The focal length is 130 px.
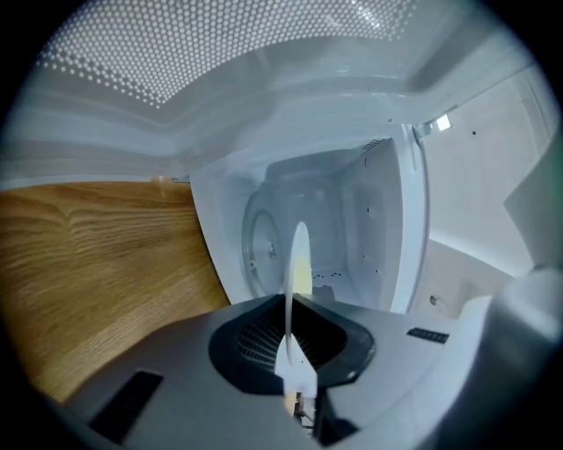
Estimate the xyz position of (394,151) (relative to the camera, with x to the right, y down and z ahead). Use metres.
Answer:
(0.100, -0.069, 0.090)

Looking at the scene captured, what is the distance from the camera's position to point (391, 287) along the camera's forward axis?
12.6 centimetres

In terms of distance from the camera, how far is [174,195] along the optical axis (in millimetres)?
124

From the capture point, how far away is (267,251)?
0.242 metres

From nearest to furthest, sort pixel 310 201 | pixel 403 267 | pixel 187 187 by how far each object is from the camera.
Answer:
pixel 403 267 → pixel 187 187 → pixel 310 201

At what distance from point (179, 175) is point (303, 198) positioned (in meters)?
0.301

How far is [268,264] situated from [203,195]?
0.162 m

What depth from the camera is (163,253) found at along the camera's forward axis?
0.103m

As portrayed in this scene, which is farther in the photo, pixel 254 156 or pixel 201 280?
pixel 201 280

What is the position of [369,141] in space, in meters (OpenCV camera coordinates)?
(0.081, -0.081, 0.100)

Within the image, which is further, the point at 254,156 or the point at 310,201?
the point at 310,201

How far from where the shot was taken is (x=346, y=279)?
1.118ft

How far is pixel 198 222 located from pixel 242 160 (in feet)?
0.334

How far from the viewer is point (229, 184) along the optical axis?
14.8 cm

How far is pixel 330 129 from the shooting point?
83mm

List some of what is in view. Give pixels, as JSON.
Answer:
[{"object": "plate", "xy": [297, 264]}, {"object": "glass turntable", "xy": [259, 247]}]

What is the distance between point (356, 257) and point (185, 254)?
35.0cm

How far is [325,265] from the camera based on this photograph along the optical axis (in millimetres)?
400
